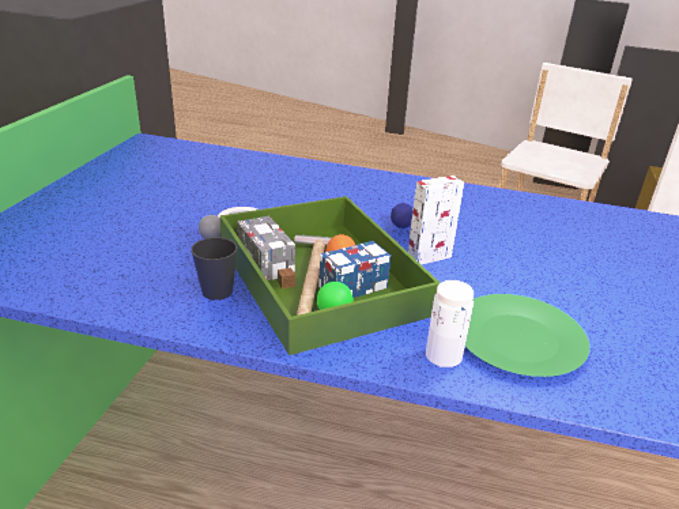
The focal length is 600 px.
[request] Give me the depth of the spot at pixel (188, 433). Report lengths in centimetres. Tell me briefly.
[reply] 190 centimeters, roughly.
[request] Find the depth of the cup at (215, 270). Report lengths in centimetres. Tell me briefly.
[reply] Its depth is about 110 centimeters.
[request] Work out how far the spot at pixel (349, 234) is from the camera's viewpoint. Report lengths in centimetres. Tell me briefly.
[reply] The spot at pixel (349, 234) sits about 139 centimeters away.
